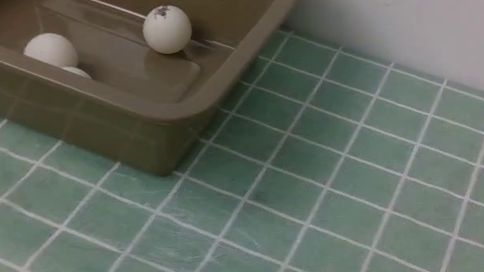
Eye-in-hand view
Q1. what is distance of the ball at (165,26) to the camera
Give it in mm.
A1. 600 millimetres

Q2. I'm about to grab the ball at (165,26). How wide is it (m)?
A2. 0.041 metres

